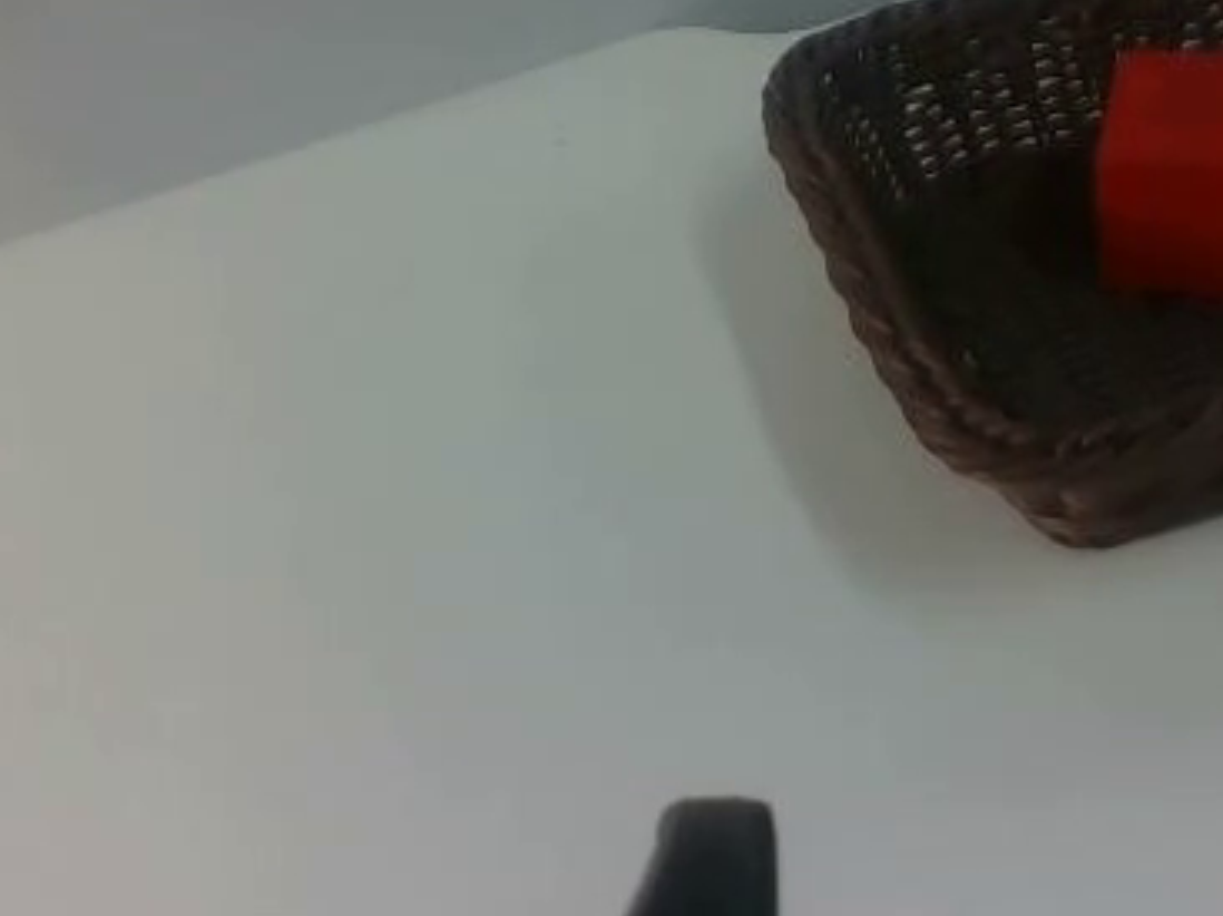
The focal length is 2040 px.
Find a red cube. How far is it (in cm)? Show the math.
Position in the image: (1191, 168)
Edges: (1179, 292), (1204, 53)
Size in pixels = sqrt((1204 - 1179)**2 + (292 - 53)**2) = 240 px
Real size ~ 6.7 cm
Distance from the camera = focal length * real size / size in pixels = 2040 * 6.7 / 240 = 57.0 cm
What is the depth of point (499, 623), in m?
0.572
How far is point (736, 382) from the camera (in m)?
0.621
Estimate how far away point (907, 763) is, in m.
0.521
